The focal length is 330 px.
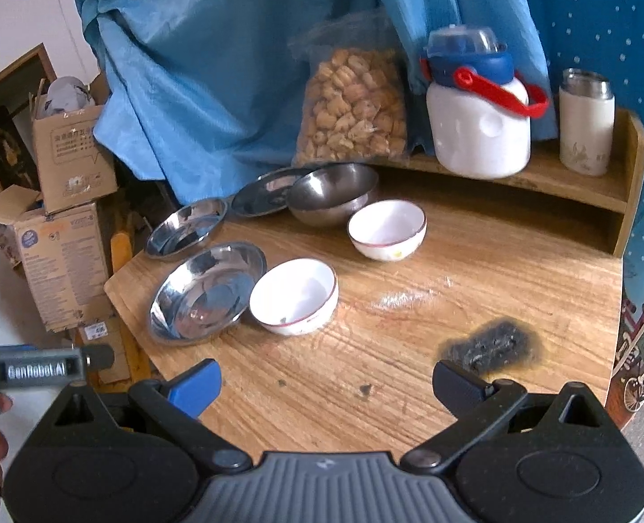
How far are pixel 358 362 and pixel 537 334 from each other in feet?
0.519

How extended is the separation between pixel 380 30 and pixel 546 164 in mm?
266

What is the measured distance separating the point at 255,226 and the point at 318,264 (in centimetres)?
20.5

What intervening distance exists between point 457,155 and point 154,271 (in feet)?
1.547

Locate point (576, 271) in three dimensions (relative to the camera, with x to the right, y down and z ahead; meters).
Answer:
(0.258, 0.006, 0.262)

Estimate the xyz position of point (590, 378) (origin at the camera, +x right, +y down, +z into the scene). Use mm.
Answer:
(211, 88, 182)

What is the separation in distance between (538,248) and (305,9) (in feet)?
1.448

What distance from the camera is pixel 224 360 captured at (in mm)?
314

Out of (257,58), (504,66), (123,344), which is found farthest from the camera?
(123,344)

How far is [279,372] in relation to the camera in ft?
0.936

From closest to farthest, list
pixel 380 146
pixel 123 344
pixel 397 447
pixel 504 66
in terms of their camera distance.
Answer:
1. pixel 397 447
2. pixel 504 66
3. pixel 380 146
4. pixel 123 344

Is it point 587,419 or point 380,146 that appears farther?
point 380,146

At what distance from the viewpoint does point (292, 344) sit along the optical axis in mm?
307

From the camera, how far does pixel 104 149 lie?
0.538 meters

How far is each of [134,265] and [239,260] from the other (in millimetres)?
270

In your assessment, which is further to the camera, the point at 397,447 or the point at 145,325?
the point at 145,325

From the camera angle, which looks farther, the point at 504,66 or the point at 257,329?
the point at 257,329

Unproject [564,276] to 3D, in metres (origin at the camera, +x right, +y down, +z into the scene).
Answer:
(0.241, 0.011, 0.264)

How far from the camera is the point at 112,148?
481 millimetres

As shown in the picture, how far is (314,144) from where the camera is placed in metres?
0.418

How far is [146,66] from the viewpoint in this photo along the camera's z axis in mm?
467

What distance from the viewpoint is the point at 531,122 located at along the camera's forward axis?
0.956ft

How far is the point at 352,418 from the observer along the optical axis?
0.232 meters
